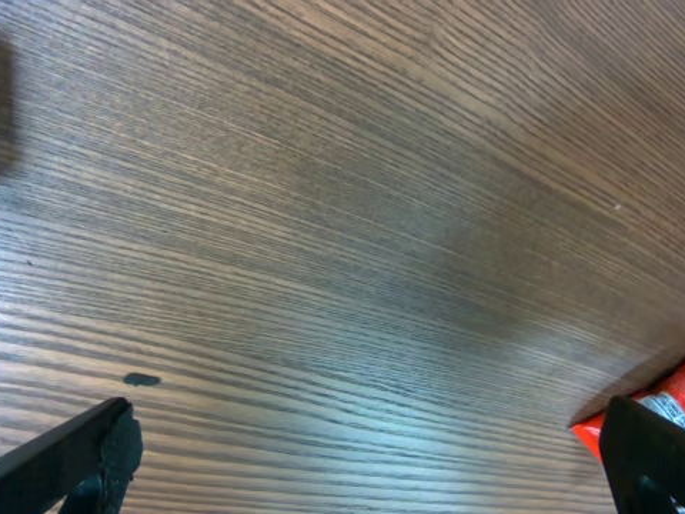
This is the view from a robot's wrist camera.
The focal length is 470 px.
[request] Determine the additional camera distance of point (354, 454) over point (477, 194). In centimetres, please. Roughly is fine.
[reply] 4 cm.
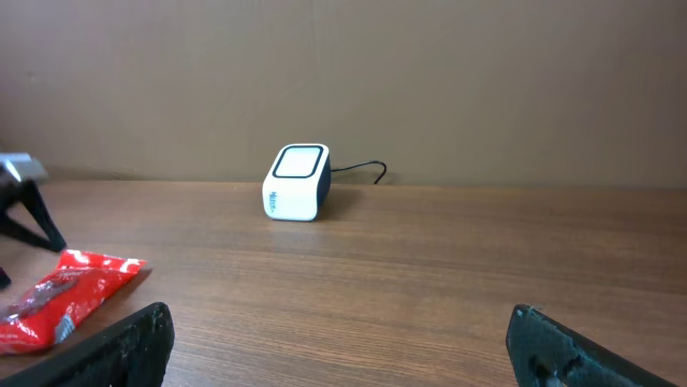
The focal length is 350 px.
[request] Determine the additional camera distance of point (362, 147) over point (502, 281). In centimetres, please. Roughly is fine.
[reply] 25 cm.
